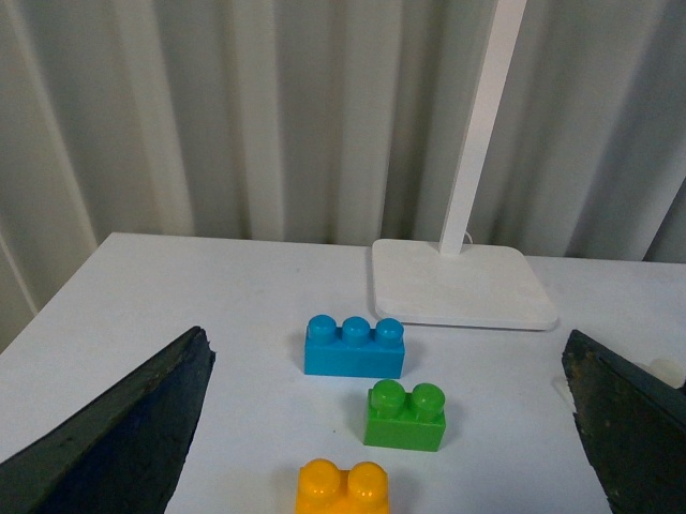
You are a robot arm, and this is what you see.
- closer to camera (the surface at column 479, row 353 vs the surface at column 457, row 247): the surface at column 479, row 353
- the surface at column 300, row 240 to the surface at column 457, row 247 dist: 24.8 centimeters
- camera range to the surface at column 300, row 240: 69.7 centimeters
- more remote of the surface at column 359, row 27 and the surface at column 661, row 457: the surface at column 359, row 27
